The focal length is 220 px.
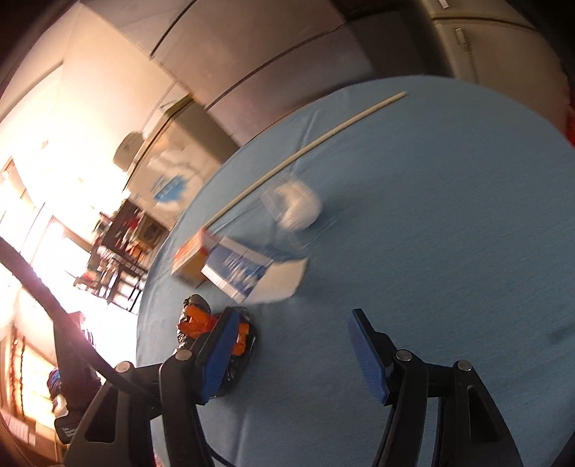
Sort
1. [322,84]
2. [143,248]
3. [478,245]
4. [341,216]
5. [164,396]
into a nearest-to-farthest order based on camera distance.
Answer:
[164,396] → [478,245] → [341,216] → [322,84] → [143,248]

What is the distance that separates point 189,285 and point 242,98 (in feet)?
2.09

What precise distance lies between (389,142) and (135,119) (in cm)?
226.7

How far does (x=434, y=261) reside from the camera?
15.6cm

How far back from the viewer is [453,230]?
0.512ft

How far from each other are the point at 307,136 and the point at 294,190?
23.1 centimetres

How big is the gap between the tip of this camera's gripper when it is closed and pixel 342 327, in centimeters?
6.9

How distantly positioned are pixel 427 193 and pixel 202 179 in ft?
3.84

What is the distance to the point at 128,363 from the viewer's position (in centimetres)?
6.3

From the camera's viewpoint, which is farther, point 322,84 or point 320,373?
point 322,84

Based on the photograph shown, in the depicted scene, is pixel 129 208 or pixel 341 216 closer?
pixel 341 216

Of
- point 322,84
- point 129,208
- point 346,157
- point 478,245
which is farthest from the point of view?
point 129,208

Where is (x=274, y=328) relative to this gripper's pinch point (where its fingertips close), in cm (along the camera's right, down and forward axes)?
(-1.8, 3.9, 8.6)

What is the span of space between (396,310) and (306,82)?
66.2cm

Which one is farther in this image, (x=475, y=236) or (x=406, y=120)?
(x=406, y=120)

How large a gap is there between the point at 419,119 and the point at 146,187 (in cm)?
160.3

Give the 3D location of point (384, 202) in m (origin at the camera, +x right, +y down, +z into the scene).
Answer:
(0.099, -0.055, 0.216)

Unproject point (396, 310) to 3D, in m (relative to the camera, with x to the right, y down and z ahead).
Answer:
(0.084, 0.045, 0.157)

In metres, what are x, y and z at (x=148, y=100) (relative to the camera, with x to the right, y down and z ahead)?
(-1.210, -1.300, 1.229)

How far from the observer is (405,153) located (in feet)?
0.76

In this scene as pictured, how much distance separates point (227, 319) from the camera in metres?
0.10

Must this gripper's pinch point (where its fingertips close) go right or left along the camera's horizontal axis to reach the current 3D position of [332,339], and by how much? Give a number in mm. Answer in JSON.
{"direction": "right", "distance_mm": 35}

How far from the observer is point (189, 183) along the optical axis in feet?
3.79

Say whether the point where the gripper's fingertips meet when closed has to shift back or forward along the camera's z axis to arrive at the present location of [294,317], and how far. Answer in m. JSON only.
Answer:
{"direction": "forward", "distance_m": 0.079}

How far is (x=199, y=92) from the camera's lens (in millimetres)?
582

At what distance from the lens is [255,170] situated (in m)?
0.45

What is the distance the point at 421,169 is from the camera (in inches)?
8.13
